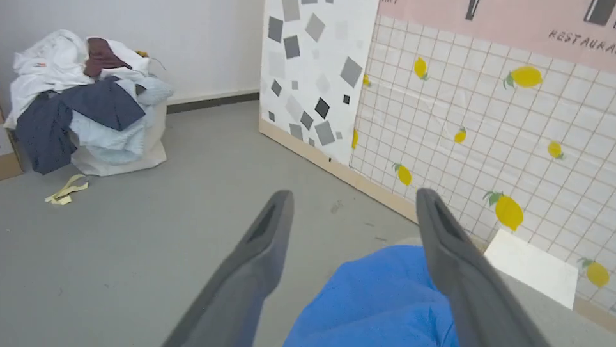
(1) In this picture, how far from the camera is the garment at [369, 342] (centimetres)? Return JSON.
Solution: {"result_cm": 26.2}
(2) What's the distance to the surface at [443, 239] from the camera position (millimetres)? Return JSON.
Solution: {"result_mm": 81}
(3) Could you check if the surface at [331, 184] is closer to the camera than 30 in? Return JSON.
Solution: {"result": false}
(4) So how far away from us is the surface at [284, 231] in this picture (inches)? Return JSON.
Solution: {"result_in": 3.7}
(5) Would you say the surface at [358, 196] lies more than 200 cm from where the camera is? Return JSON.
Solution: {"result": false}
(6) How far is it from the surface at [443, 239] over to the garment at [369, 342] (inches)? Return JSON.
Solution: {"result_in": 8.8}
